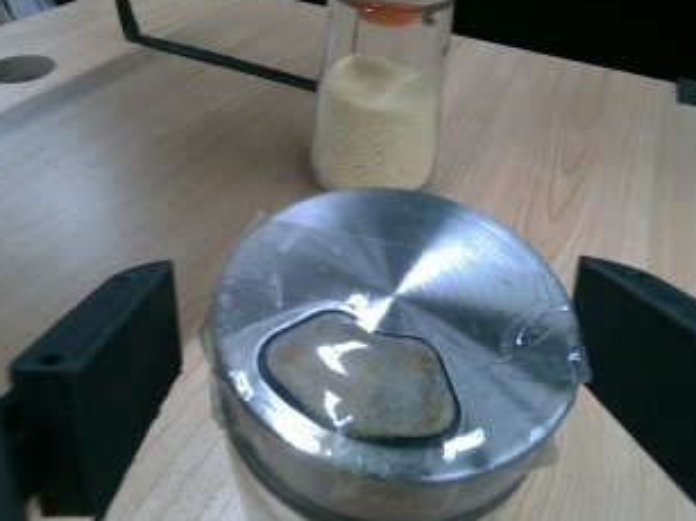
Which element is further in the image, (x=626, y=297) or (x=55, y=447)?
(x=626, y=297)

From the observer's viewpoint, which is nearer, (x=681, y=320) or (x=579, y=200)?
(x=681, y=320)

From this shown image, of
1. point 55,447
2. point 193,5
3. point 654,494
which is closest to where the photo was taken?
point 55,447

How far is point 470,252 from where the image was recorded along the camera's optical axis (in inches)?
3.77

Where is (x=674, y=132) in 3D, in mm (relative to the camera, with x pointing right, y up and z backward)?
(231, 91, -359)

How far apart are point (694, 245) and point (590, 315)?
22.3 cm

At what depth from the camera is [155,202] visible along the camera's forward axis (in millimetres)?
264

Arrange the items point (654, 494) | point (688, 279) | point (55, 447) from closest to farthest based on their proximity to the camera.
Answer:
point (55, 447)
point (654, 494)
point (688, 279)

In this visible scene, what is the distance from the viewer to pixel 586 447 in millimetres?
178

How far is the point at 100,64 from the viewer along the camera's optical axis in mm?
390

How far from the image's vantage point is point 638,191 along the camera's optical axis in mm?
302

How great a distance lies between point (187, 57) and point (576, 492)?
40.4 cm

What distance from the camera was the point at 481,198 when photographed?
286 millimetres

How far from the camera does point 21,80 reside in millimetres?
361

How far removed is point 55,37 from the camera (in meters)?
0.427

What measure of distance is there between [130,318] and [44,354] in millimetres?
13

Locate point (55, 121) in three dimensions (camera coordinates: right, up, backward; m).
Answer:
(-0.198, 0.094, -0.321)

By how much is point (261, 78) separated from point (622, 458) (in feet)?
1.117

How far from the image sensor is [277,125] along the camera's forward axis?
1.092ft

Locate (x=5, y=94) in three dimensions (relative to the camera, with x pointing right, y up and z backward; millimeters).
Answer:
(-251, 122, -344)

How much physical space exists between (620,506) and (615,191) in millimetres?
196

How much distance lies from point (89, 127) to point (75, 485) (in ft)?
1.026

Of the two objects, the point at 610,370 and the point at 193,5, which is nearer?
the point at 610,370
